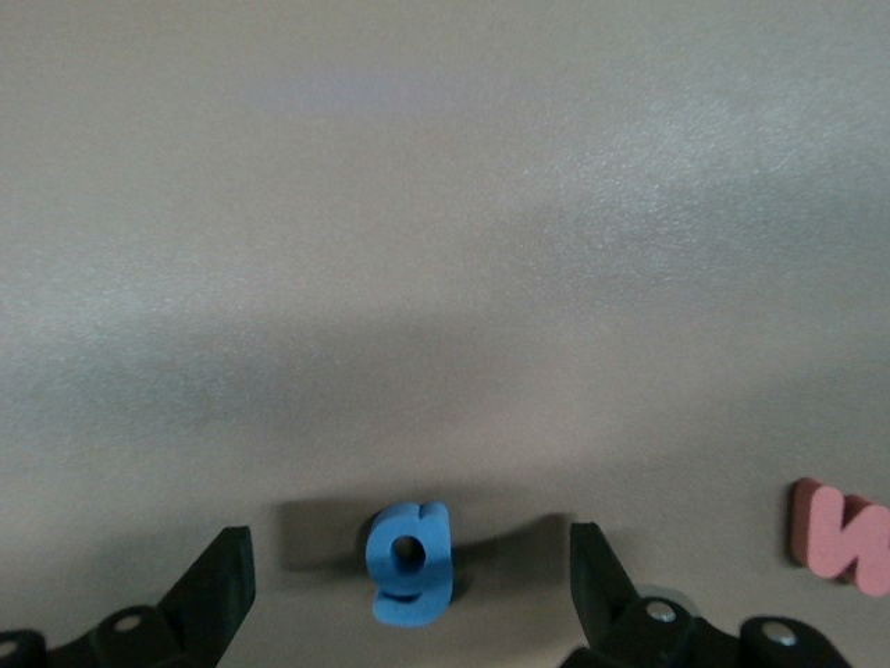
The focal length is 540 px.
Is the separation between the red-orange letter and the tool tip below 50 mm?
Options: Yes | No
No
